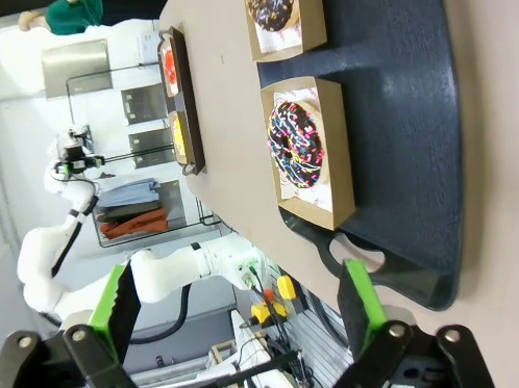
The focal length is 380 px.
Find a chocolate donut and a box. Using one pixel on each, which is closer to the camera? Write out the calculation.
Chocolate donut: pixel (296, 149), depth: about 37.9 cm
Box: pixel (336, 141), depth: about 33.8 cm
Compare the depths: 33.8 < 37.9
Closer: box
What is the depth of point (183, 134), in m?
0.96
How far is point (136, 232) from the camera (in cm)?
432.2
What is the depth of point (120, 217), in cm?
432.9
